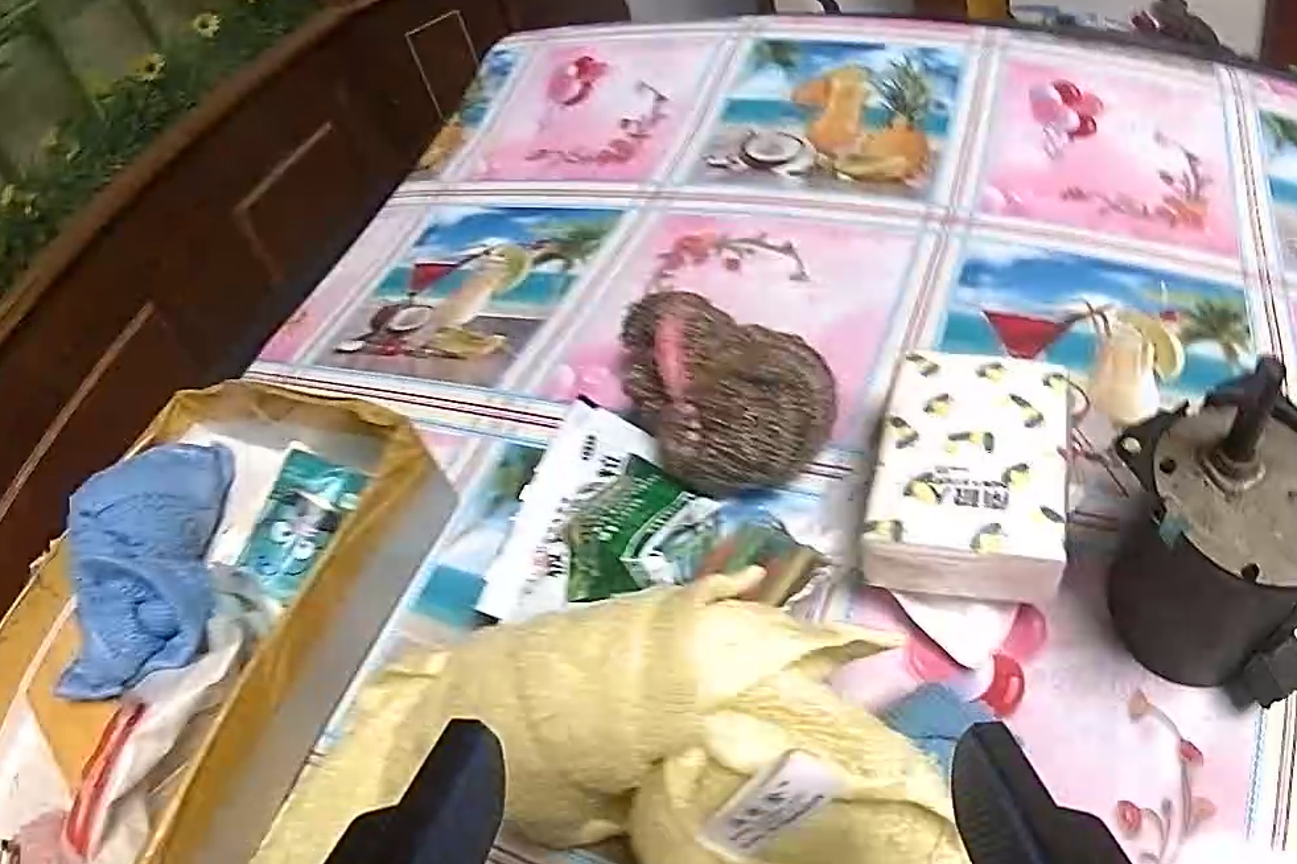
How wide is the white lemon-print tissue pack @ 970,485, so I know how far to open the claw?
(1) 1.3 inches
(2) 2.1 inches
(2) 2.1 inches
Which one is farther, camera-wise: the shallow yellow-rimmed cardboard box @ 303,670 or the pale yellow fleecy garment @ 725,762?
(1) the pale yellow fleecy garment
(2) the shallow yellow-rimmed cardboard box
(2) the shallow yellow-rimmed cardboard box
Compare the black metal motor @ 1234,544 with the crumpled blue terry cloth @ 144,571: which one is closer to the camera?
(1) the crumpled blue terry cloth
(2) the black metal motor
(2) the black metal motor
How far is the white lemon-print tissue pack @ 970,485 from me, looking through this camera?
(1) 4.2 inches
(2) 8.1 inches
(2) 8.1 inches
